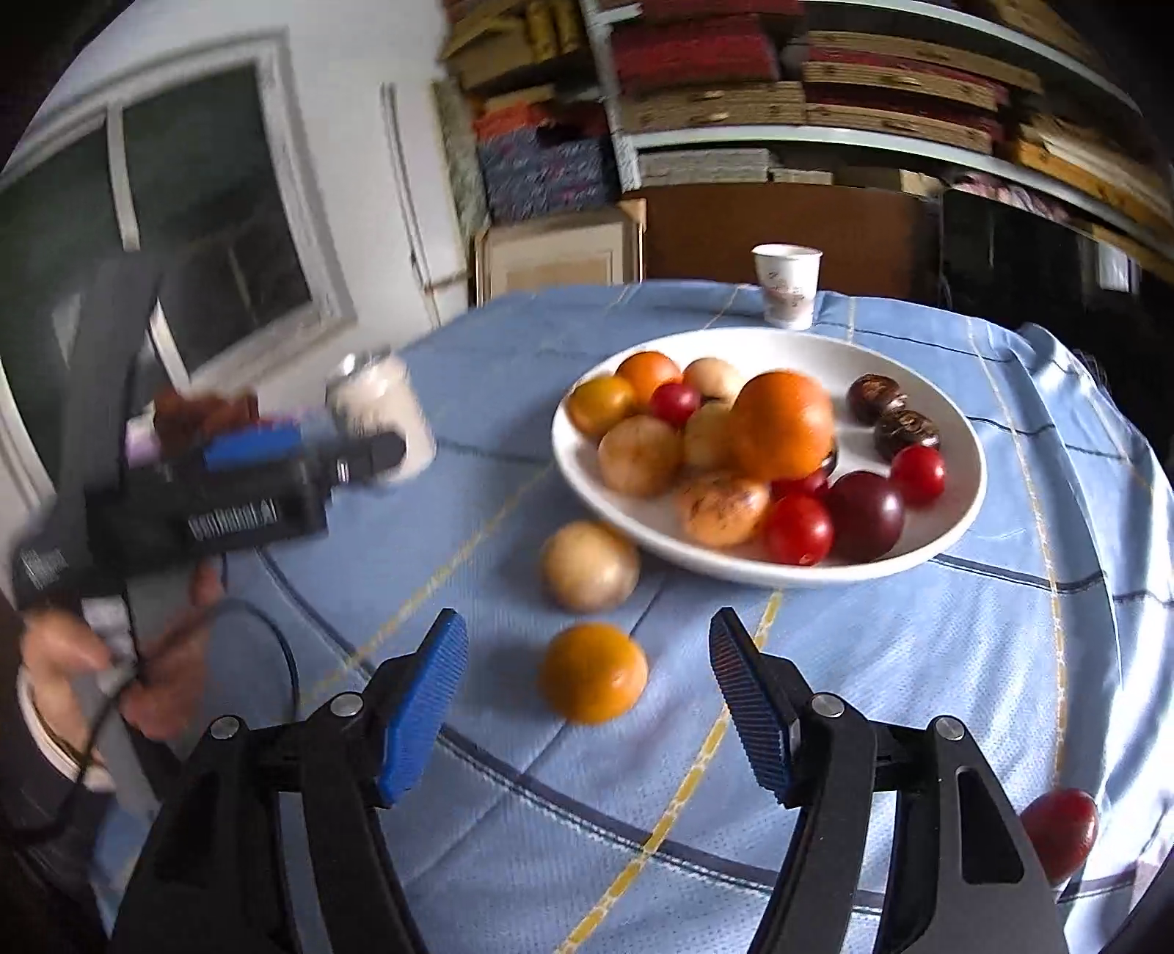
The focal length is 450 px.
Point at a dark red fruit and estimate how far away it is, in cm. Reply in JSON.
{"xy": [866, 508], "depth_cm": 16.3}
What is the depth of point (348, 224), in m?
1.079
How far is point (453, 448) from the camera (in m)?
0.337
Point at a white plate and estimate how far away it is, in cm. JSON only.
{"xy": [833, 362], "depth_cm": 30.0}
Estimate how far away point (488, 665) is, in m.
0.184
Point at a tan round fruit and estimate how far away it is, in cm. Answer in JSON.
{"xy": [642, 452], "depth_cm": 22.0}
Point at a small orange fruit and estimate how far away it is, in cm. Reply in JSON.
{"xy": [593, 677], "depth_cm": 14.4}
